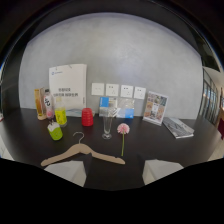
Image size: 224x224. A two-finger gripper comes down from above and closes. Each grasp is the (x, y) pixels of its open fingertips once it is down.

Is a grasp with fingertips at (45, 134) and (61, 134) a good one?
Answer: No

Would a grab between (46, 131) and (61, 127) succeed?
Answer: Yes

